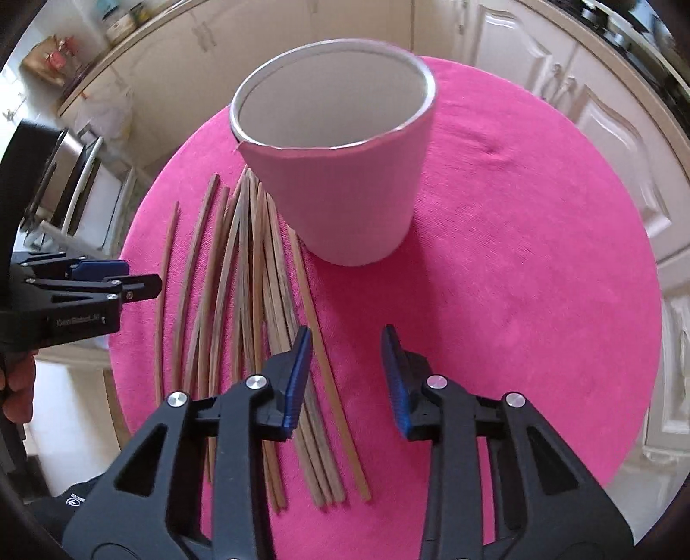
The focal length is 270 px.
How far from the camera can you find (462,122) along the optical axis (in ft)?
0.591

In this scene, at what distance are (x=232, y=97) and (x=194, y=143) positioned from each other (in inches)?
38.72

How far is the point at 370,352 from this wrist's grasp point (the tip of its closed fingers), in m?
0.017

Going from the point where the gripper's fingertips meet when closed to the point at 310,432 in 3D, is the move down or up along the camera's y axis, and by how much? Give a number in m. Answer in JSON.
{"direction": "down", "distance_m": 0.054}

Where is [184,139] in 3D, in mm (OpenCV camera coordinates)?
(-791, -622, 1012)

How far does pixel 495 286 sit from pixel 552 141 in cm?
16.0

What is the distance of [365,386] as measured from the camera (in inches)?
5.12

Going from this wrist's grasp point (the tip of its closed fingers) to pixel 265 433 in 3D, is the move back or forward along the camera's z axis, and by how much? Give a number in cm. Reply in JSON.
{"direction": "back", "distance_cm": 6.4}

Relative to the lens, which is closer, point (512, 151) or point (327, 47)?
point (327, 47)

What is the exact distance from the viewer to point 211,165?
0.206 m

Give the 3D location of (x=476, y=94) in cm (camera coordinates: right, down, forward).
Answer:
(12.5, -16.4, 19.2)

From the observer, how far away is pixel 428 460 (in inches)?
4.27

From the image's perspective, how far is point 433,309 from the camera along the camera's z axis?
0.454 ft

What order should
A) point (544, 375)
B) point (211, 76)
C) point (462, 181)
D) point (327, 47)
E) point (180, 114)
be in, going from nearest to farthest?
point (327, 47)
point (544, 375)
point (462, 181)
point (211, 76)
point (180, 114)

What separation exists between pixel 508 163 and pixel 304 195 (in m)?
0.165

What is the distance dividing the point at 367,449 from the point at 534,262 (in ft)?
0.487

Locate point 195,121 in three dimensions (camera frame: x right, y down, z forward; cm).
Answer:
(-70.0, -67.2, 94.5)

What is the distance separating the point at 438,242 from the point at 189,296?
0.565ft

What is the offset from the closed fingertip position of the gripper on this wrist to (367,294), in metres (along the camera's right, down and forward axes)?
(0.011, -0.020, 0.018)

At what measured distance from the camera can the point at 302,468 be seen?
0.374 feet

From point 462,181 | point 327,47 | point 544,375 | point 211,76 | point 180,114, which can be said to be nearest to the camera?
point 327,47

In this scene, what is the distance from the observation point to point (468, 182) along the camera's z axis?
16.1cm

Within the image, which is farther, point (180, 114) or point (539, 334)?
point (180, 114)

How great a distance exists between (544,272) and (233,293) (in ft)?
0.661

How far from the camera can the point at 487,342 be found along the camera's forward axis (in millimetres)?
126

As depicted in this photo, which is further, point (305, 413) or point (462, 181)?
point (462, 181)

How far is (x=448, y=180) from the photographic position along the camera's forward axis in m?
0.163
